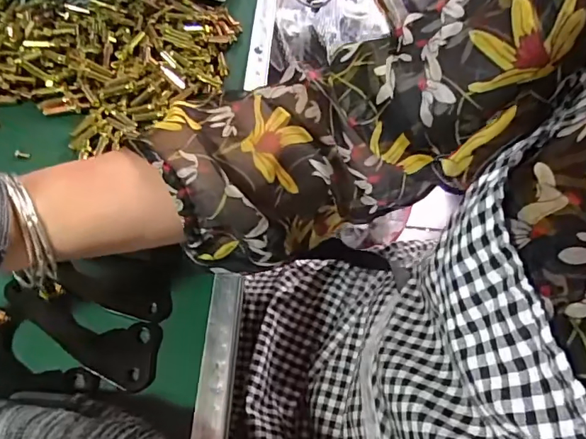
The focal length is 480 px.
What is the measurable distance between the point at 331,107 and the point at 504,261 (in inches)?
5.13

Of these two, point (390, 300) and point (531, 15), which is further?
point (390, 300)

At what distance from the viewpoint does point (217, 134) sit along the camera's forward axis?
10.54 inches

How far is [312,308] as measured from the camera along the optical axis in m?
0.494

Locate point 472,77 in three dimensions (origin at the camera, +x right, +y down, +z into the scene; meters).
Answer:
(0.080, -0.064, 0.222)

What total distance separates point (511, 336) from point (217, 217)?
0.479 feet

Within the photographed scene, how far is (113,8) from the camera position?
1.554 ft

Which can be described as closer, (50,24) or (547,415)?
(547,415)

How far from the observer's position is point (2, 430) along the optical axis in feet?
0.710

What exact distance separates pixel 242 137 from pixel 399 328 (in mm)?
169

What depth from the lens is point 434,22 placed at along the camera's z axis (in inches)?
9.64

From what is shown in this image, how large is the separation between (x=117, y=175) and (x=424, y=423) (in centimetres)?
20.2

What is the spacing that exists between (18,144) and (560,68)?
37.5 cm

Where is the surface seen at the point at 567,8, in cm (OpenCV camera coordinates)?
(10.5, -8.1, 19.1)

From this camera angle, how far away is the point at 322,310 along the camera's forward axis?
19.31 inches

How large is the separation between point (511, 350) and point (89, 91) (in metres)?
0.372

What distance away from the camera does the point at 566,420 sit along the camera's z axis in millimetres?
171

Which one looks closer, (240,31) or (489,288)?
(489,288)

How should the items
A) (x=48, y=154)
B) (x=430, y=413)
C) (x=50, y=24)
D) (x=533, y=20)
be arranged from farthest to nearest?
(x=50, y=24) > (x=48, y=154) > (x=430, y=413) > (x=533, y=20)

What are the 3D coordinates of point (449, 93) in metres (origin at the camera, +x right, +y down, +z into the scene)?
(0.073, -0.059, 0.231)

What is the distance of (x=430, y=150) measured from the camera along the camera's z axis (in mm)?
258

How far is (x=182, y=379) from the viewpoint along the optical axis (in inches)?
11.44

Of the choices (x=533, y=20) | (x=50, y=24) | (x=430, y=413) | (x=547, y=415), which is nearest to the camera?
(x=547, y=415)
